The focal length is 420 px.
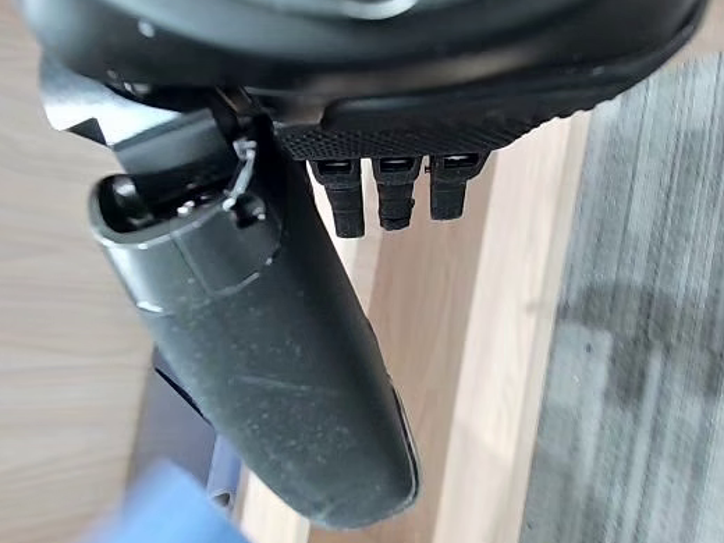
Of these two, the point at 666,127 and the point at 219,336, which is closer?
the point at 219,336

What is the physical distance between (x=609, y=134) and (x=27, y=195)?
746 mm

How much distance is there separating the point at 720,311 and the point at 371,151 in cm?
61.0

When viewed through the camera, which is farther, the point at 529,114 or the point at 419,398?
the point at 419,398

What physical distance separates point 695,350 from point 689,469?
0.140 m

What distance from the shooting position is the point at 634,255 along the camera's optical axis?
0.577m

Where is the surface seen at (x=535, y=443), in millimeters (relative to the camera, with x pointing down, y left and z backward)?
(252, -253, -633)

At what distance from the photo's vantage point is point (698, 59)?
537 mm

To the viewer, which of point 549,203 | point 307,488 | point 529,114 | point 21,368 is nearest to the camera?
point 529,114

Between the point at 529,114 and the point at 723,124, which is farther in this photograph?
the point at 723,124

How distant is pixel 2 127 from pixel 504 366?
67.4cm

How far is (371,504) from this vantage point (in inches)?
3.56

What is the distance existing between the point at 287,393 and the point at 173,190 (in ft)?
0.125

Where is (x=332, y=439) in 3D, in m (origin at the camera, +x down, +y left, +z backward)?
(0.032, 0.006, -0.080)

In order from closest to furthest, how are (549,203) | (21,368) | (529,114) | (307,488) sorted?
(529,114) < (307,488) < (21,368) < (549,203)

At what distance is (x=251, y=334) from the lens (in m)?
0.066

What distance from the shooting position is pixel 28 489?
0.480 m

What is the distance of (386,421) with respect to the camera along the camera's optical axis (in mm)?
85

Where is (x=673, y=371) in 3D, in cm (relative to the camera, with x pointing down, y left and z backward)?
(12.2, -38.1, -53.5)

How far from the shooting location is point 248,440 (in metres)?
0.075

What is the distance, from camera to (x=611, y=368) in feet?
1.904

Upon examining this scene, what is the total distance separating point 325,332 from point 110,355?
21.96 inches

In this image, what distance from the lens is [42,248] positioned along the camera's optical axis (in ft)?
1.533
